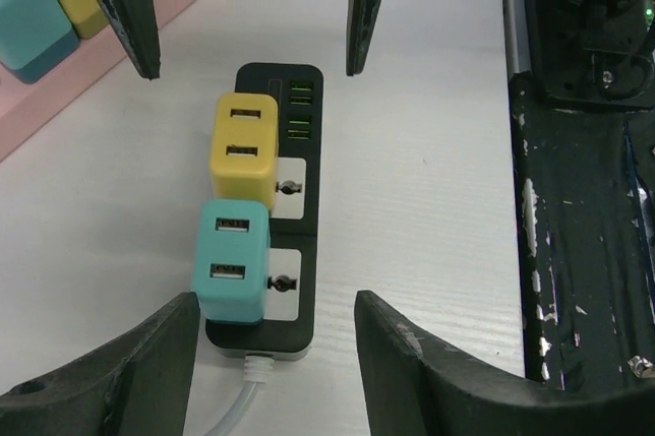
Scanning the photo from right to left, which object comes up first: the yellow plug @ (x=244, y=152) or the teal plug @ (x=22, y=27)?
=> The yellow plug
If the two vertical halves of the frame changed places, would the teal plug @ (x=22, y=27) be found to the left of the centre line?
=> No
